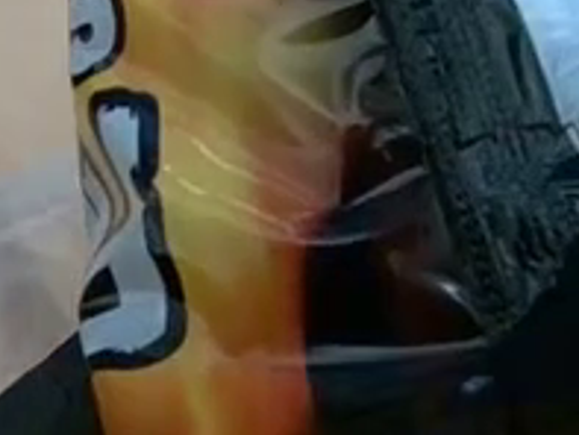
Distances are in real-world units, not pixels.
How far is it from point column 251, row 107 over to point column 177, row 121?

Looks like 0.2 in.

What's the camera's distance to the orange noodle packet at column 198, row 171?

It's about 2.7 in away.

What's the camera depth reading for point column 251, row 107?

Depth: 2.7 in.

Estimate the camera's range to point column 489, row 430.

Point column 489, row 430 sits about 2.3 in away.

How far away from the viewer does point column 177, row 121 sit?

Looks like 2.7 in.

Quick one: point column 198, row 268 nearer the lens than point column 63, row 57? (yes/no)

Yes

